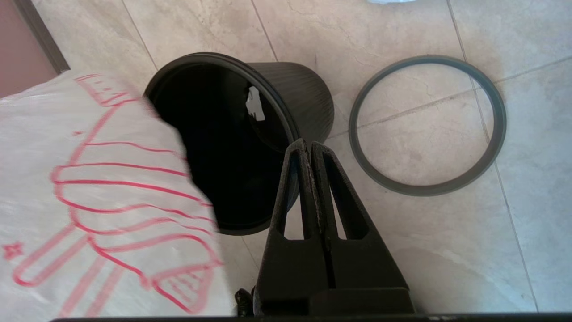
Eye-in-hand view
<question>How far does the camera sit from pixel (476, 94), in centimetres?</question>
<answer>46.1 centimeters</answer>
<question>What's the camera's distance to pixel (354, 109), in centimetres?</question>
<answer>53.7 centimeters</answer>
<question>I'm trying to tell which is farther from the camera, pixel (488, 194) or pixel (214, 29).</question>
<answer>pixel (214, 29)</answer>
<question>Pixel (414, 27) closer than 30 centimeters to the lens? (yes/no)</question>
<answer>no</answer>
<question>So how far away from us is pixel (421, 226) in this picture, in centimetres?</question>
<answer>58.0 centimeters</answer>
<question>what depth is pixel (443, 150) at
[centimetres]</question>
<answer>51.1 centimeters</answer>
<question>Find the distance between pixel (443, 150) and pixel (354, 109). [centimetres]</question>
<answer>17.6 centimeters</answer>
